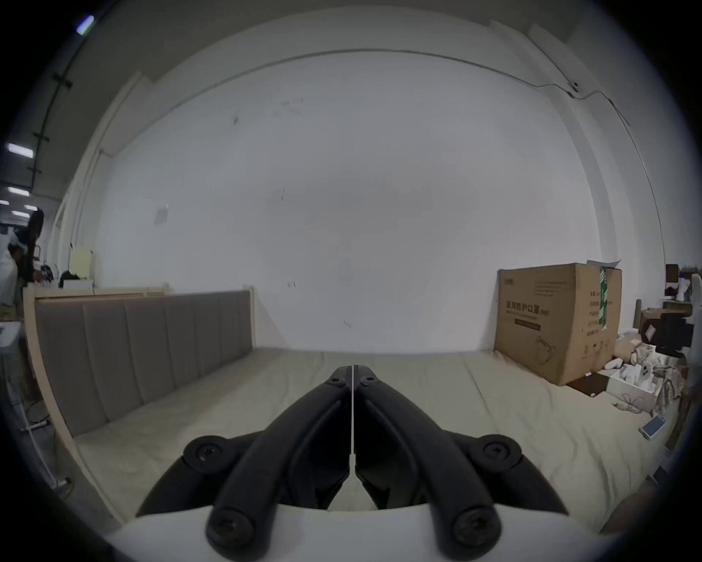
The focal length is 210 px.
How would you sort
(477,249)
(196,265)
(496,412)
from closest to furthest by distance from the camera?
1. (496,412)
2. (477,249)
3. (196,265)

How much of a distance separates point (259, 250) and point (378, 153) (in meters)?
0.96

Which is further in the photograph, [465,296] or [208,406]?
[465,296]

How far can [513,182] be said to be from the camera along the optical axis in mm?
1061

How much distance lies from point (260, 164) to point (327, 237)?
743mm

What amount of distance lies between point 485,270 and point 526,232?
0.47 m

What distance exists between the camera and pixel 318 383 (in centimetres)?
73.9

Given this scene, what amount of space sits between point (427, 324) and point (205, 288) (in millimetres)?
1467

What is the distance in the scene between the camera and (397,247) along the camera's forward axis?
3.703ft

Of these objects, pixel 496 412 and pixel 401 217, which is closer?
pixel 496 412

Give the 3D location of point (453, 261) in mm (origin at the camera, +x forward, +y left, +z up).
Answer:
(1103, -589, 121)

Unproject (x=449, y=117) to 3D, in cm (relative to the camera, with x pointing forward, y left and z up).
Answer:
(109.8, -71.5, 119.9)

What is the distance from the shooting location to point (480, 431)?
390 millimetres

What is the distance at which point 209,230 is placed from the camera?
122.5cm

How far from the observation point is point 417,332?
1.12 m

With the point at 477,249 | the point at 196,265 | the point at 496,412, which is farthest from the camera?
the point at 196,265

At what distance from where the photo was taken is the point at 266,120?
1.21m

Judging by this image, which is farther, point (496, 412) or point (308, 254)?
point (308, 254)

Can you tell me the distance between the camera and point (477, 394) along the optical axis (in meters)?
0.58

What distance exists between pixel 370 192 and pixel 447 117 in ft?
2.96

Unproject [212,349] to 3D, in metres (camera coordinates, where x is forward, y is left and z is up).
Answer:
(0.766, 0.618, -0.301)

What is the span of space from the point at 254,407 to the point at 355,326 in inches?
27.87

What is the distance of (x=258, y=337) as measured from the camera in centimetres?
119.0
